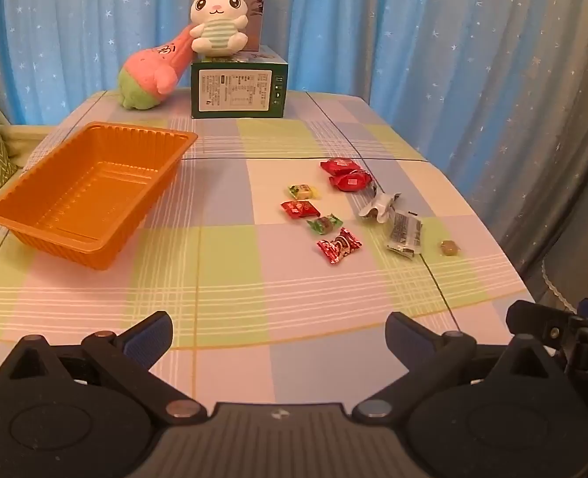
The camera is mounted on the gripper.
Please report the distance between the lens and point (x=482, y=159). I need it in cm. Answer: about 108.4 centimeters
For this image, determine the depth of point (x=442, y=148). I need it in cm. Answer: about 107.3 centimeters
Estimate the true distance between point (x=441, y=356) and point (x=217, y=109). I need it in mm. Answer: about 681 millimeters
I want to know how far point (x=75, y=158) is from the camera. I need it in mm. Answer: about 429 millimeters
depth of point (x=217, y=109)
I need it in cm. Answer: about 65.1 centimeters
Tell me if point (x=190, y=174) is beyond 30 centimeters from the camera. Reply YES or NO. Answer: YES
